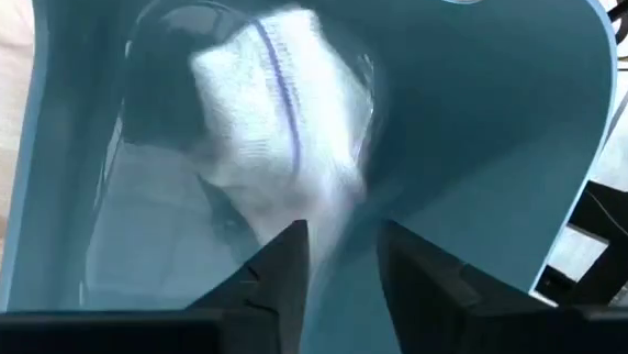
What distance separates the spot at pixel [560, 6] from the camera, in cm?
11.6cm.
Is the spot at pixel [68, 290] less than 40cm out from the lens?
Yes.
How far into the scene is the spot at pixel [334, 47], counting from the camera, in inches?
7.1in.
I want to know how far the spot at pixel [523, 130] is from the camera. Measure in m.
0.156m.
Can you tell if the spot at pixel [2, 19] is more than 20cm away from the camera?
No.
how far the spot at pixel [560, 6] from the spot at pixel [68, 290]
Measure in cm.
22.9cm.
